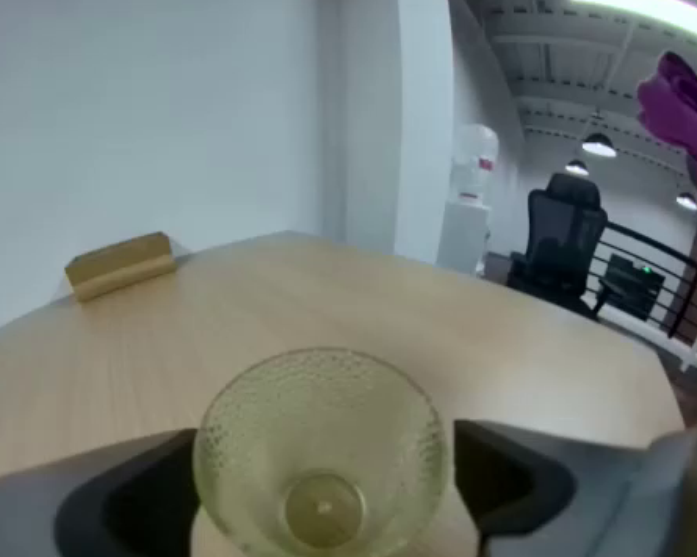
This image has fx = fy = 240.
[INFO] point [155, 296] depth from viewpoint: 0.338 metres.
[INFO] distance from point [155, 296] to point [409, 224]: 0.873 metres.
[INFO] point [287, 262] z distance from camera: 0.498 metres.
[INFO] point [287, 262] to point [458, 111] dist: 2.053 metres.
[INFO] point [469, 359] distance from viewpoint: 0.239 metres.
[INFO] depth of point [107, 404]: 0.137 metres.
